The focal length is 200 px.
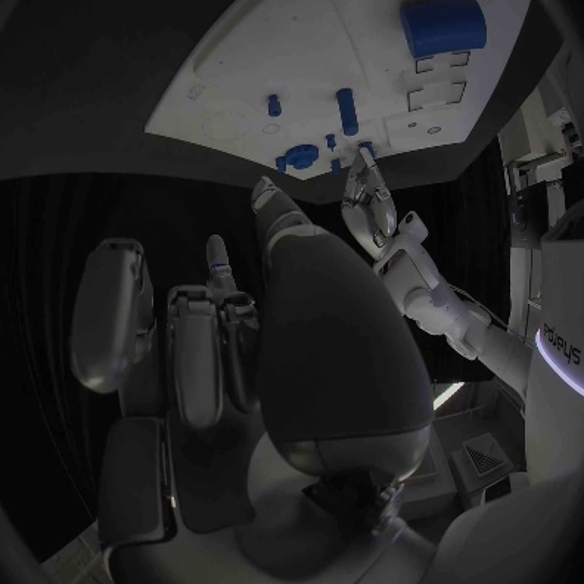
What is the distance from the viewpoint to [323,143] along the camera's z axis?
296 millimetres

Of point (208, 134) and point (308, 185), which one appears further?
point (308, 185)

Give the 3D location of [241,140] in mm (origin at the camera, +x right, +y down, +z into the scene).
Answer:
(-71, -175, 245)

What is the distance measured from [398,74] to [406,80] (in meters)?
0.010

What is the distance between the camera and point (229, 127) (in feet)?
0.681

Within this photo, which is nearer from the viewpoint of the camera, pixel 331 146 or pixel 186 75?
pixel 186 75

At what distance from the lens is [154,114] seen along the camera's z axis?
0.464ft

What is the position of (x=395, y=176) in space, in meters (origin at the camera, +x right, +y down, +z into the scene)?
(0.324, -0.271, 0.518)

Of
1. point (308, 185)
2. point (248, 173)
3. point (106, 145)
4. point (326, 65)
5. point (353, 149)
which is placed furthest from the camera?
point (308, 185)

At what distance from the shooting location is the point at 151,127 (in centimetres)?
15.8

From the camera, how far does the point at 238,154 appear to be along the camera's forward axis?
0.928ft

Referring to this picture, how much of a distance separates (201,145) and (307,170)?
252 mm

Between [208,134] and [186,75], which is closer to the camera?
[186,75]

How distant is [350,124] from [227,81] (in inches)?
4.61

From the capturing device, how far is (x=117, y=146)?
0.164m

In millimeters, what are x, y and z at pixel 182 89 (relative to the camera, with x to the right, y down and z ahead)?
(-99, -151, 125)

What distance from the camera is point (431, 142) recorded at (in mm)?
280

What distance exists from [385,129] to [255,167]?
9.80 inches

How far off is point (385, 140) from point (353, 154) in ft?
0.240

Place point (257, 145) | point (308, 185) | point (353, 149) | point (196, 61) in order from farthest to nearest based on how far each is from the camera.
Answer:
1. point (308, 185)
2. point (353, 149)
3. point (257, 145)
4. point (196, 61)

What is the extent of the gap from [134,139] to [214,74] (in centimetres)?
15.4

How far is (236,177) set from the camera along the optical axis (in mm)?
394

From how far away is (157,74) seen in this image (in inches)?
4.01
